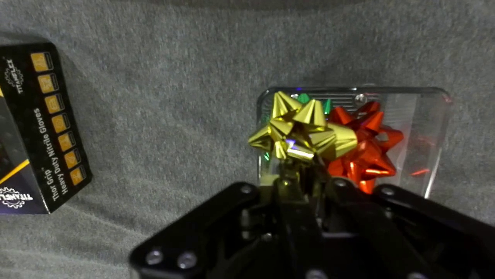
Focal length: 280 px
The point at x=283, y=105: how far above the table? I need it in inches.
3in

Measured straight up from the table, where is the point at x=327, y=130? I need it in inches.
3in

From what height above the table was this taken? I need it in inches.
9in

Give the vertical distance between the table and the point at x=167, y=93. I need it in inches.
0in

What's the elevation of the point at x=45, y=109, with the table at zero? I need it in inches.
1in

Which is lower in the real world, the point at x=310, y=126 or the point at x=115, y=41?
the point at x=115, y=41

